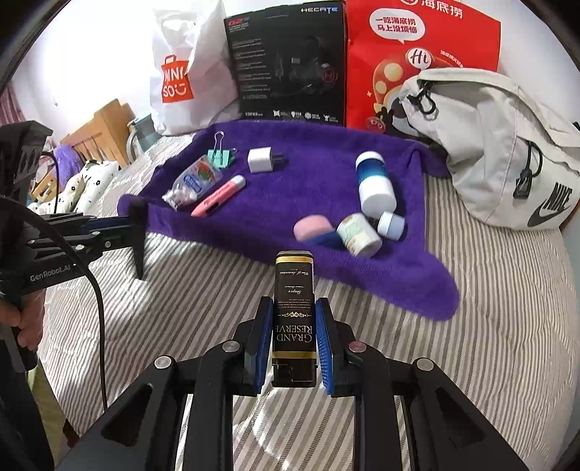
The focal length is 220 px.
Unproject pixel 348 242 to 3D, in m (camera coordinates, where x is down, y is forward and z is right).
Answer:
(0.006, 0.182, 0.048)

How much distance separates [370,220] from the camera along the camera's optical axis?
8.30 inches

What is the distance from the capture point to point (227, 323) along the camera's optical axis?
0.17 metres

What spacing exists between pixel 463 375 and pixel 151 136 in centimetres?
74.0

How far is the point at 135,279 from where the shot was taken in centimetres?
20.9

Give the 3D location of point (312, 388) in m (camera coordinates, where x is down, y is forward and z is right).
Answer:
(0.110, 0.133, 0.016)

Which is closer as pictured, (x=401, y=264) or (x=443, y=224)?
(x=401, y=264)

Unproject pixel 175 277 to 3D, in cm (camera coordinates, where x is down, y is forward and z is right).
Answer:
(4.2, 20.6, -11.8)

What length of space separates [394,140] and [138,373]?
39.3 cm

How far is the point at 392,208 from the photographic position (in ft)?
0.66

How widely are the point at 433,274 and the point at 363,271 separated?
0.180ft

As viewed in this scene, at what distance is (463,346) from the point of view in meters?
0.13

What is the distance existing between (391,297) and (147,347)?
0.22m

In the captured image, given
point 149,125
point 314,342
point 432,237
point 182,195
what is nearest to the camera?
point 314,342

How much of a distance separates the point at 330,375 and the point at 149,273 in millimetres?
225

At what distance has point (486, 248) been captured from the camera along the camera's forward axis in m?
0.18

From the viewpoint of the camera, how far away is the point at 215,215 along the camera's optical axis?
0.25 meters

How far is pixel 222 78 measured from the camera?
0.34 meters

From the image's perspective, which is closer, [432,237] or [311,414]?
[311,414]

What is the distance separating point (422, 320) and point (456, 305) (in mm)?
35

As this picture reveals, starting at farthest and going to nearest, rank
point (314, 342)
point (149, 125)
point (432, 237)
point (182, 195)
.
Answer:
point (149, 125)
point (182, 195)
point (432, 237)
point (314, 342)

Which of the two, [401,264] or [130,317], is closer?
[401,264]

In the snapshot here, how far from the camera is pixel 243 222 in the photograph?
0.23 meters
